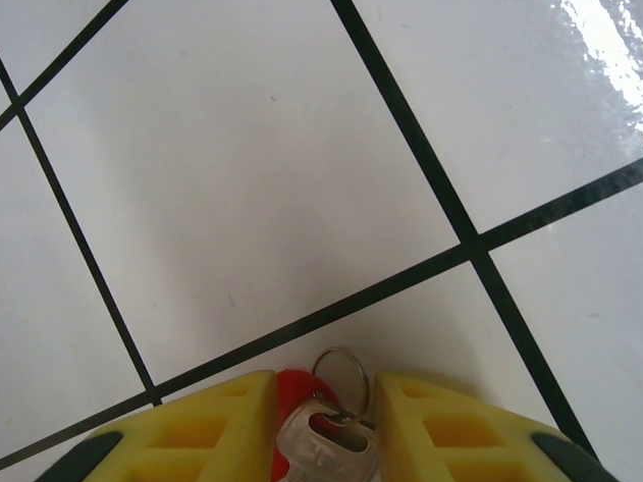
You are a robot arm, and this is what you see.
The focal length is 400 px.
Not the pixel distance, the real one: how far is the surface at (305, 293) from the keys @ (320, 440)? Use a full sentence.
The actual distance between the surface at (305, 293) and the keys @ (320, 440) is close to 1.3 inches.
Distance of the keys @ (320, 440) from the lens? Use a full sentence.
The keys @ (320, 440) has a depth from the camera of 3.7 inches.
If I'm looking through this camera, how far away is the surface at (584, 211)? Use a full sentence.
From the viewpoint of this photo, the surface at (584, 211) is 3.0 inches away.
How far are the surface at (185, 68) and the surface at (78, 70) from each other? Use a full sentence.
The real-world distance between the surface at (185, 68) and the surface at (78, 70) is approximately 1.5 inches.
